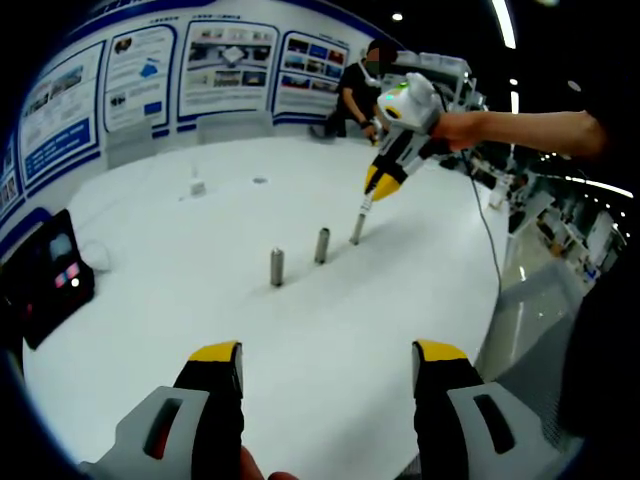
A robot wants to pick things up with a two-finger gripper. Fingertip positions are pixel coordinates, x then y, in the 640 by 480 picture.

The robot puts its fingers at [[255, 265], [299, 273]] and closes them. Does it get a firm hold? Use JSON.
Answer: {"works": true}

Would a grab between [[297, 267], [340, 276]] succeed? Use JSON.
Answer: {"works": false, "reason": "misses"}

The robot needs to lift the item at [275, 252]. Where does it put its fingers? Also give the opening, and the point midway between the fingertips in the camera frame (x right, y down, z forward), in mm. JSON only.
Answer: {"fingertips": [[262, 266], [292, 274]], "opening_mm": 39, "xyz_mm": [-56, 30, 252]}

